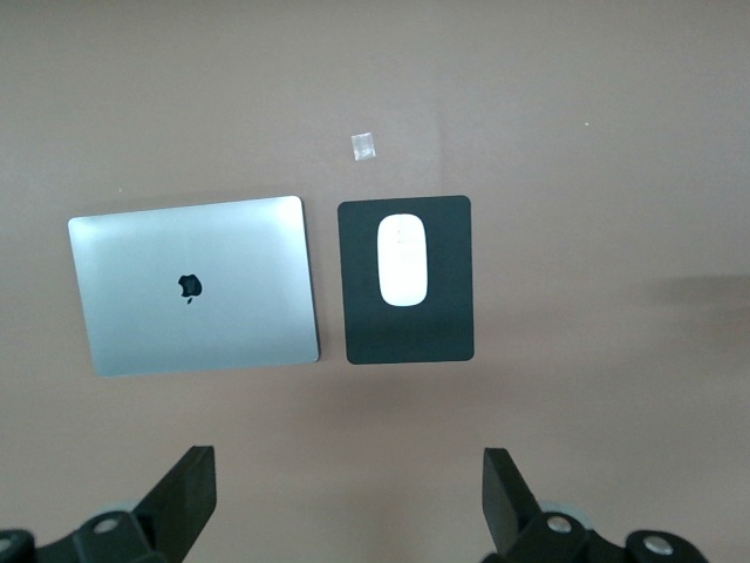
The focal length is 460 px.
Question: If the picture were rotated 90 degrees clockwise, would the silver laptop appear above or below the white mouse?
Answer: Above

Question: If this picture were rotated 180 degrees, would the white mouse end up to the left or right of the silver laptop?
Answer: Left

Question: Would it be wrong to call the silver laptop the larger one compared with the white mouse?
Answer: No

